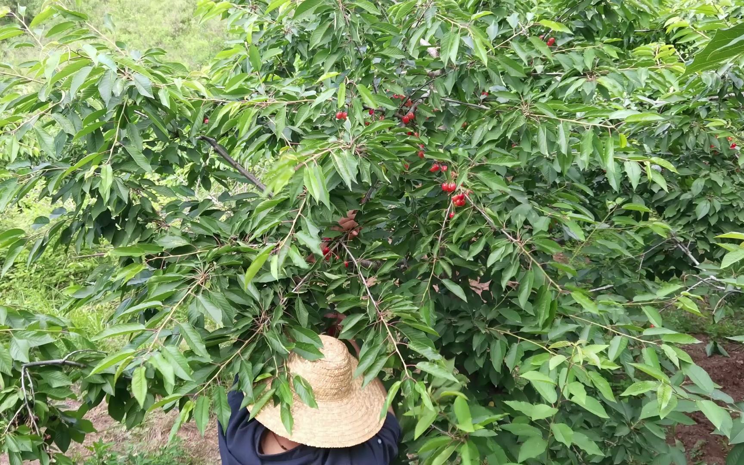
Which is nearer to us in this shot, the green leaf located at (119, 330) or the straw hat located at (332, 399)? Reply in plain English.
The green leaf located at (119, 330) and the straw hat located at (332, 399) differ in depth, and the closer of them is the green leaf.

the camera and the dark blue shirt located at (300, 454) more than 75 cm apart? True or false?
True.

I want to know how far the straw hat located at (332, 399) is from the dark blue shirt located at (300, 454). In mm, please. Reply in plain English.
Measured point to point, the straw hat located at (332, 399) and the dark blue shirt located at (300, 454) are 170 mm apart.

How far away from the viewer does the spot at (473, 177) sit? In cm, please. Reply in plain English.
Measured from the camera, the spot at (473, 177) is 180.8 cm away.

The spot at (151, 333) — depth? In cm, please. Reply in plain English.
The spot at (151, 333) lies at roughly 137.7 cm from the camera.

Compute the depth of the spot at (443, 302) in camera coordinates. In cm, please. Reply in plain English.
From the lens, the spot at (443, 302) is about 206.0 cm away.

